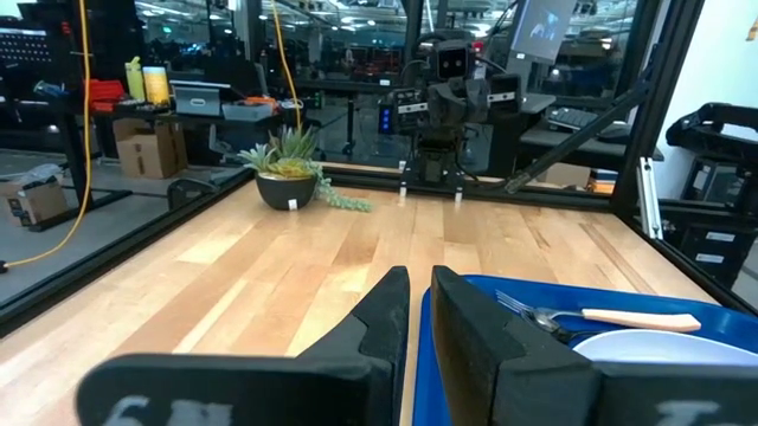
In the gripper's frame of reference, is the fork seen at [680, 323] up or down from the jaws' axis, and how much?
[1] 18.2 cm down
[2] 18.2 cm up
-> [1]
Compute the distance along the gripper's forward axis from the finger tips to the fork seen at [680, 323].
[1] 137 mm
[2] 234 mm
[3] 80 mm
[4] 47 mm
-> [2]
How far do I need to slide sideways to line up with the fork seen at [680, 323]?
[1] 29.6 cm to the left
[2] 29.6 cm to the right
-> [2]
